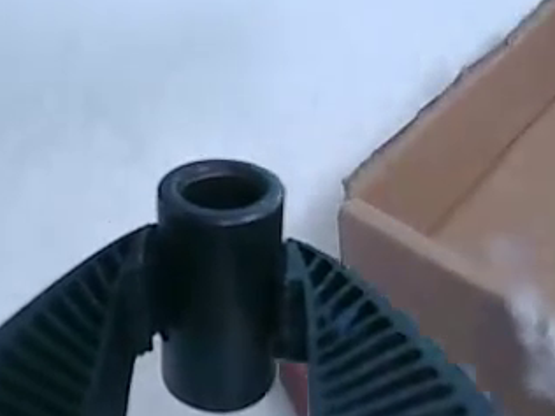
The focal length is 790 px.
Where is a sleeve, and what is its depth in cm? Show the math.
Position in the image: (220, 323)
Opposite edges: (218, 160), (225, 411)
Size in the image = √((225 - 218)² + (411 - 160)²) = 251 px
Actual size ≈ 4.0 cm
Distance = focal length · actual size / size in the image = 790 · 4.0 / 251 = 12.6 cm
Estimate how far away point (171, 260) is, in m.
0.12
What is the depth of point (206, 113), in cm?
27.3
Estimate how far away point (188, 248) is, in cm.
11.4
